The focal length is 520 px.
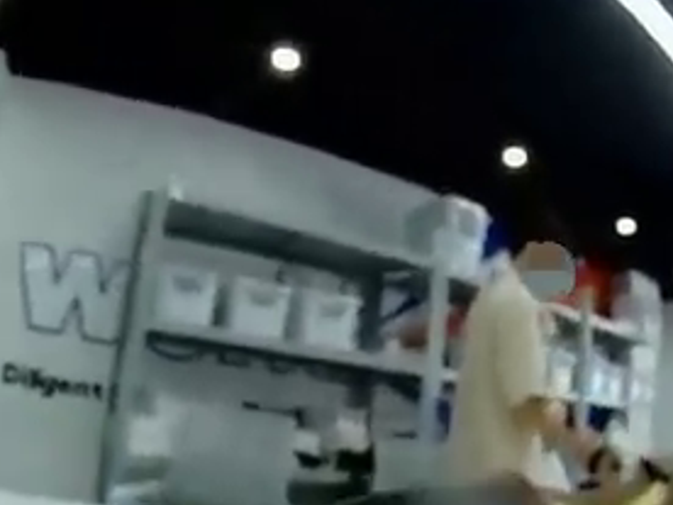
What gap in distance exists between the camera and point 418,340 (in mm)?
3238

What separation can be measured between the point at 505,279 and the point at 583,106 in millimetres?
2401

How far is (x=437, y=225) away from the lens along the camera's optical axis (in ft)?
10.204

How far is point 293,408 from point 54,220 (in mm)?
1705

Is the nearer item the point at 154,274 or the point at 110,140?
the point at 154,274

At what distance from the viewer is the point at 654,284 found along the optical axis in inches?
197.94

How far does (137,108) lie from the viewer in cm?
281.7

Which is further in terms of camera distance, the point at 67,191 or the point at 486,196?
the point at 486,196

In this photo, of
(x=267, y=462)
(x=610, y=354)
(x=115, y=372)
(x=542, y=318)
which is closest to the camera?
(x=542, y=318)

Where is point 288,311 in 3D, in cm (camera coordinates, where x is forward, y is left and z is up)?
(242.5, 22.3, -27.4)

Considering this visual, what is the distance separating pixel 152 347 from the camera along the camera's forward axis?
256.1cm

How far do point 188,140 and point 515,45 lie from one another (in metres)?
2.066

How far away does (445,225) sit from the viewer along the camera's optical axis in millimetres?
3051

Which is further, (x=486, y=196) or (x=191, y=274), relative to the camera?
(x=486, y=196)

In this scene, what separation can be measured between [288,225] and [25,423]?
1.649 metres

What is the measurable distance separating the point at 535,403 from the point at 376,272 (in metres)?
1.787

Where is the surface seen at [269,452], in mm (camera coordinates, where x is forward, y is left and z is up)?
(1854, 239, -755)

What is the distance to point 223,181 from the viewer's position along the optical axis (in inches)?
117.89

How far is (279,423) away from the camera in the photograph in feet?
6.227

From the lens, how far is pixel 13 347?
2181 mm

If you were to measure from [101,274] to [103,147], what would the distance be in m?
0.734

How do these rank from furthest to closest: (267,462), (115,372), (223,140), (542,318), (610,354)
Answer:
(610,354) → (223,140) → (115,372) → (267,462) → (542,318)

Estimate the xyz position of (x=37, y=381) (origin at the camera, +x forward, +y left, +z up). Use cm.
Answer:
(221.1, 147.2, -62.6)
